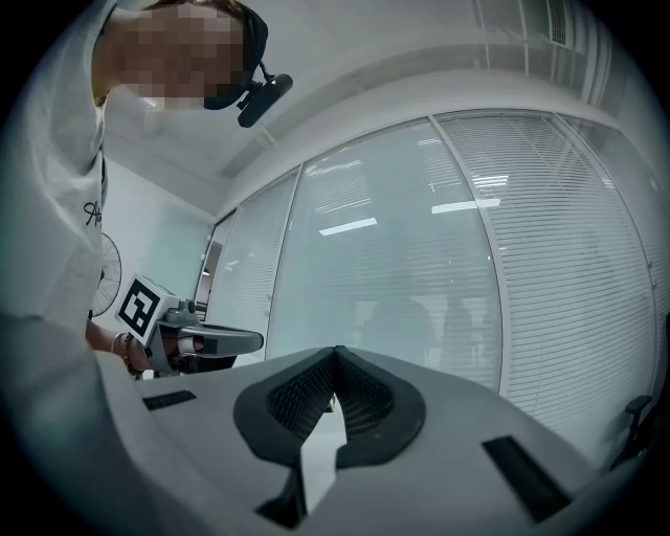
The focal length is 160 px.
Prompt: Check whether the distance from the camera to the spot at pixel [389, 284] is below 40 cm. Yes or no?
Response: no

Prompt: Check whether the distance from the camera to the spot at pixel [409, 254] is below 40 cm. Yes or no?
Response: no

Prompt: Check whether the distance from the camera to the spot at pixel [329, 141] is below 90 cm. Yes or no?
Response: no

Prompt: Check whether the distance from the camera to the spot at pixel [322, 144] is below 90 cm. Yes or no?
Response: no

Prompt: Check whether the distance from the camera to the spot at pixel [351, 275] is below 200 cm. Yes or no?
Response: yes

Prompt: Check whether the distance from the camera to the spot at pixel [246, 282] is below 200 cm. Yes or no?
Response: yes

